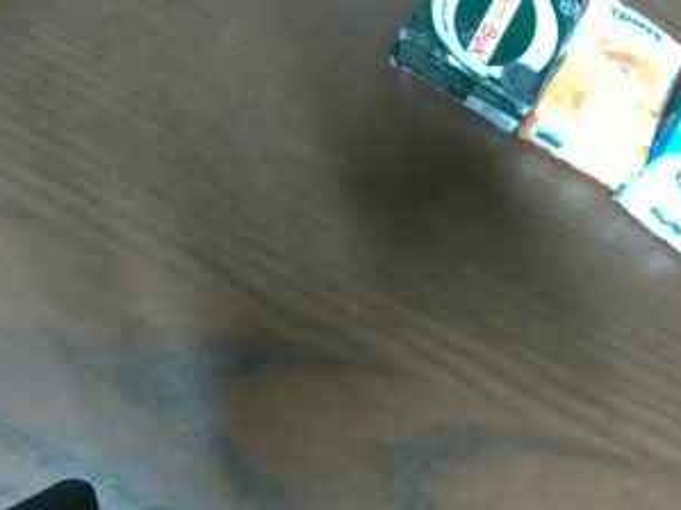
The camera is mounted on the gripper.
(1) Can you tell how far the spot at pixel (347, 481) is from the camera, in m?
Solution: ~0.270 meters
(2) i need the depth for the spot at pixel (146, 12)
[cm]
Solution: ~30.5 centimeters
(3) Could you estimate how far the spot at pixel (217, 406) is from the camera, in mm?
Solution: ~271 millimeters
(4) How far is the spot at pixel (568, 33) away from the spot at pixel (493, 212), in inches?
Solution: ~3.2 inches
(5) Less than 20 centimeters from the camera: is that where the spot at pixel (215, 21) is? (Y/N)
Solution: N
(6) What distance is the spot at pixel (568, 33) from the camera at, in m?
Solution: ~0.302 meters
